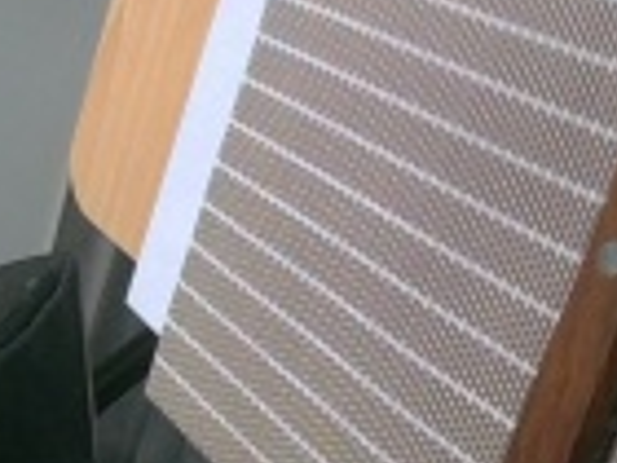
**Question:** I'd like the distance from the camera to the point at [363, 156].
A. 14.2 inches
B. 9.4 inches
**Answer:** B. 9.4 inches

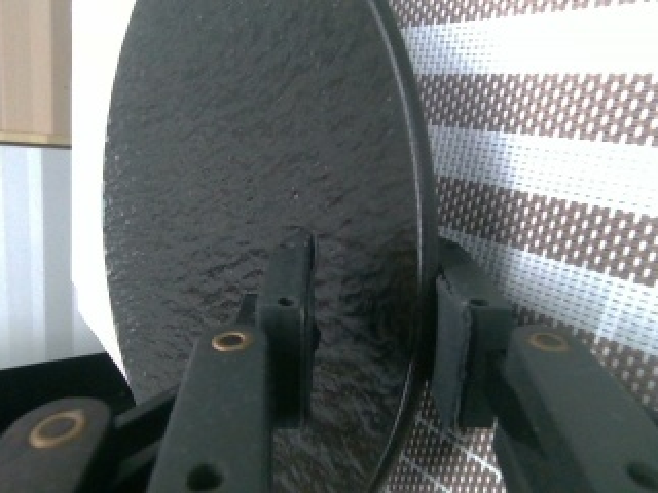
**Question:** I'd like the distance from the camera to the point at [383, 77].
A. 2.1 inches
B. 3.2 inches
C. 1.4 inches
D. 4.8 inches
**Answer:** B. 3.2 inches

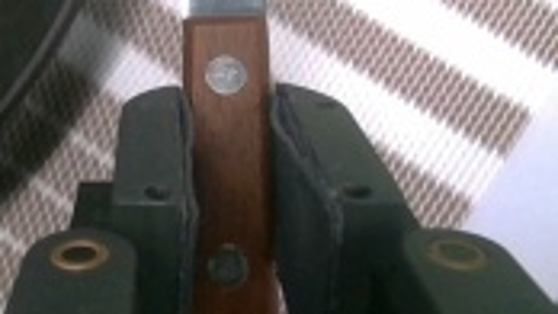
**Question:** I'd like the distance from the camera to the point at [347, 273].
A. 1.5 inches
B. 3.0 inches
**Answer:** B. 3.0 inches

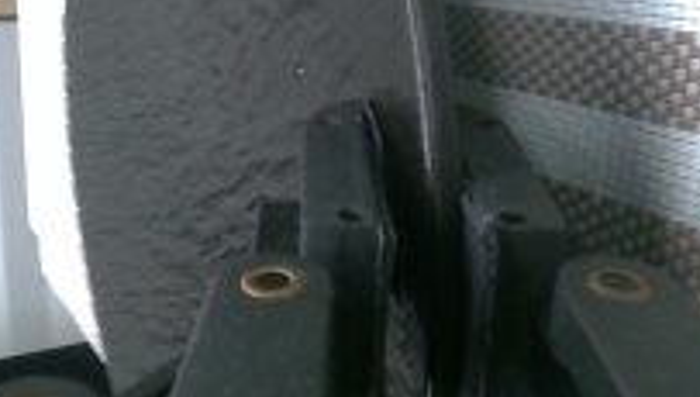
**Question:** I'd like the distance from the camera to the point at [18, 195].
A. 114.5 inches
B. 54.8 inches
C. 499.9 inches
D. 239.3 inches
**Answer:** B. 54.8 inches

